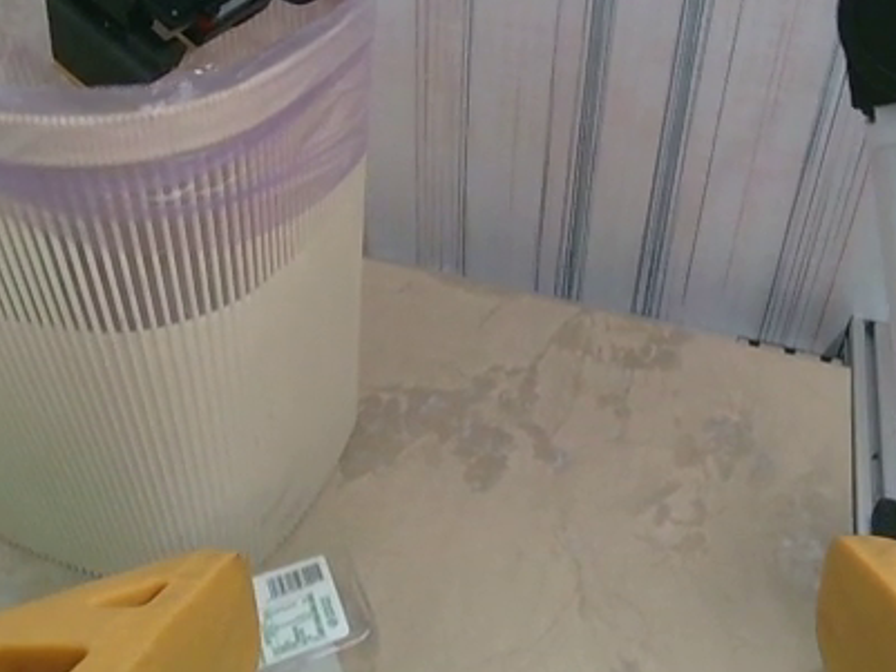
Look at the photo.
how far do I still have to push forward to be even with the white label located at (300,608)
[A] 104cm
[B] 25cm
[C] 12cm
[D] 51cm
B
how much sideways and how much vertical for the gripper to target the white label located at (300,608)
[A] 11cm right / 28cm up
[B] 11cm left / 28cm up
[C] 11cm left / 28cm down
[D] 11cm right / 28cm down
C
